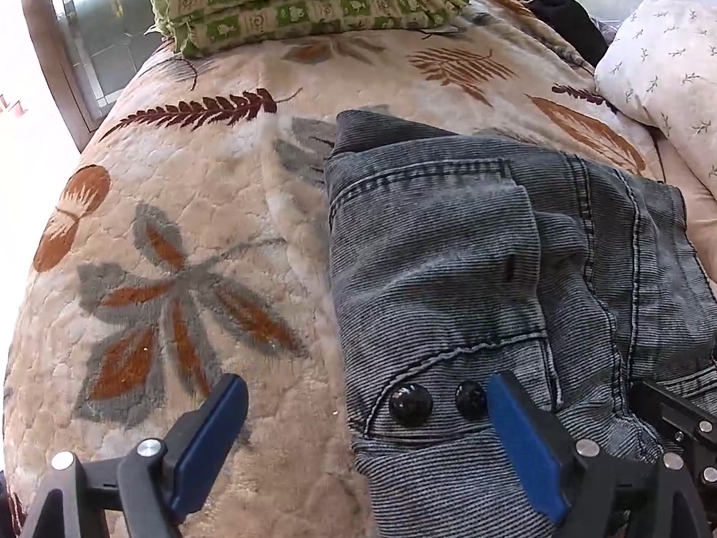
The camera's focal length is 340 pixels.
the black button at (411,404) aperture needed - 0.6 inches
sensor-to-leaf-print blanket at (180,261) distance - 7.0 inches
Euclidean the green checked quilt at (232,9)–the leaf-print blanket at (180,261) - 14.9 inches
